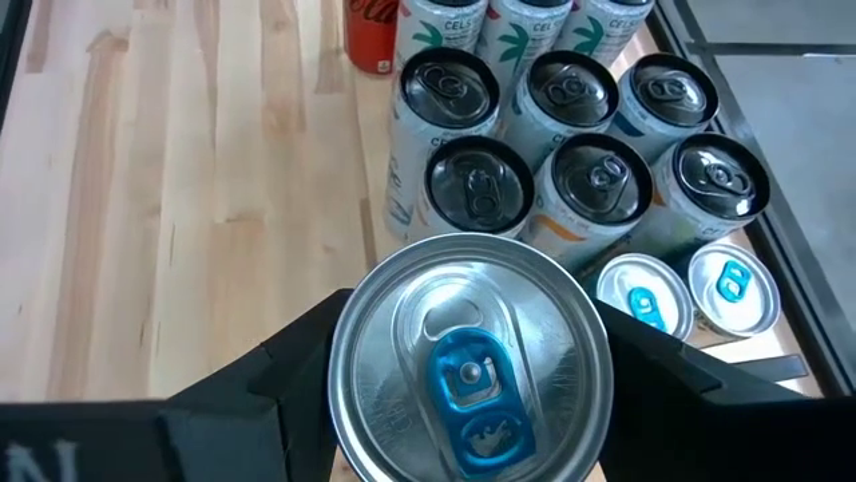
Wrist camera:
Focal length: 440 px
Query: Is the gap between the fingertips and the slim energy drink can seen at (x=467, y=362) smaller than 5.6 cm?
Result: Yes
